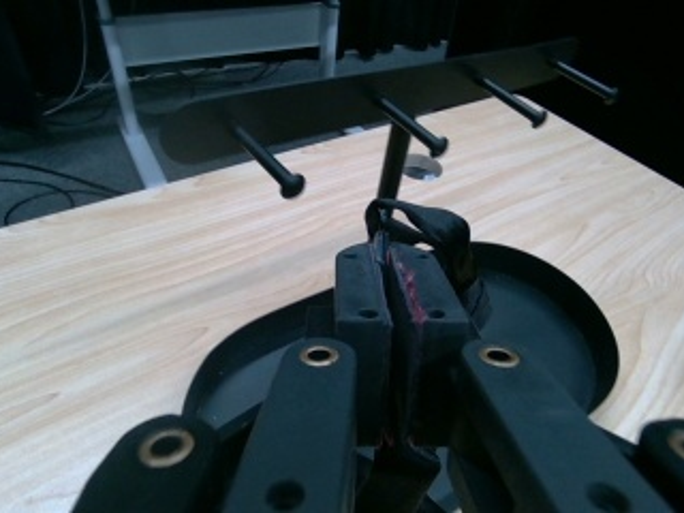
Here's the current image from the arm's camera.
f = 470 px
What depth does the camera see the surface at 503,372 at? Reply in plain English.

7 centimeters, roughly.

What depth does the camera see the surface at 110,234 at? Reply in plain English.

38 centimeters, roughly.

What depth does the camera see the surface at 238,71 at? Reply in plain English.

201 centimeters, roughly.

